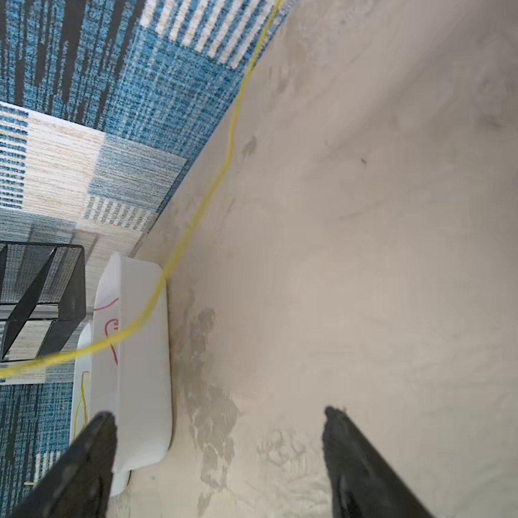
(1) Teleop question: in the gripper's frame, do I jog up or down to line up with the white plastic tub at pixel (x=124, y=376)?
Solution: Down.
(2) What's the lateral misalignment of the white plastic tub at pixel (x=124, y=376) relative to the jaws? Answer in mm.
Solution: Left by 97 millimetres.
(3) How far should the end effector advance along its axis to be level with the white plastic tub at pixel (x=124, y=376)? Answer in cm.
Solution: About 20.1 centimetres.
